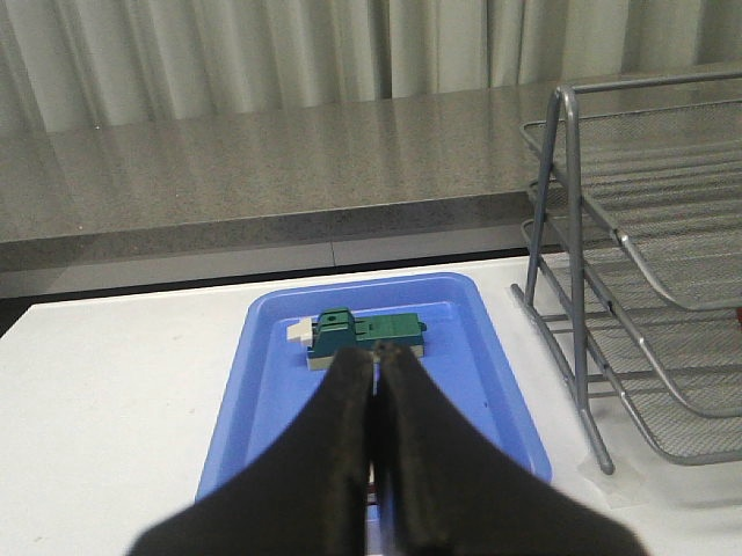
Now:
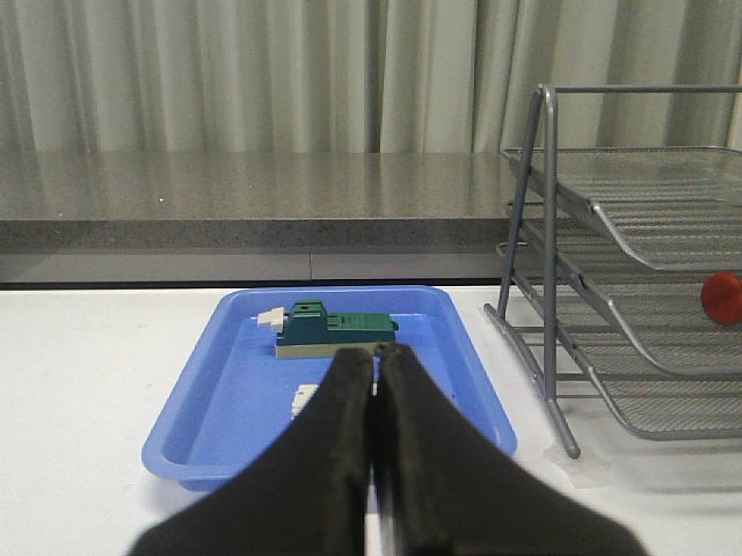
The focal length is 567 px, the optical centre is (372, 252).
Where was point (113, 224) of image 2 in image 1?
[133, 233]
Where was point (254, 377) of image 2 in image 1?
[290, 393]
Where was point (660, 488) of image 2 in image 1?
[693, 502]
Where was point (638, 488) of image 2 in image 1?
[672, 503]
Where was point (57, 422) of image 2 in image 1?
[111, 460]
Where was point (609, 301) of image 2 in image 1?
[639, 339]
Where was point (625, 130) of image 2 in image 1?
[654, 45]
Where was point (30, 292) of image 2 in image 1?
[66, 304]
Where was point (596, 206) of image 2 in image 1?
[623, 238]
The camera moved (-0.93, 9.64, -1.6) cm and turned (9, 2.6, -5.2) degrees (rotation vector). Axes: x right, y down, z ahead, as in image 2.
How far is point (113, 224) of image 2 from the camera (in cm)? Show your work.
Match in image 1: (133, 233)
Lens distortion: small
Without the rotation = (133, 233) rotated by (-9, -2.6, 5.2) degrees = (100, 299)
Parallax in y = 299 - 224 = 75 px
Pixels from centre = 299 - 252 = 47 px
Depth = (focal length * move down - pixels from centre * move ahead) / parallax = (567 * 9.64 - 47 * (-1.6)) / 75 = (5465.88 - (-75.2)) / 75 = 5541.08 / 75 = 73.9 cm
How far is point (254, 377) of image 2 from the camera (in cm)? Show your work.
Match in image 1: (290, 393)
Lens distortion: small
Without the rotation = (290, 393) rotated by (-9, -2.6, 5.2) degrees = (241, 484)
Parallax in y = 484 - 377 = 107 px
Pixels from centre = 484 - 252 = 232 px
Depth = (focal length * move down - pixels from centre * move ahead) / parallax = (567 * 9.64 - 232 * (-1.6)) / 107 = (5465.88 - (-371.2)) / 107 = 5837.08 / 107 = 54.6 cm
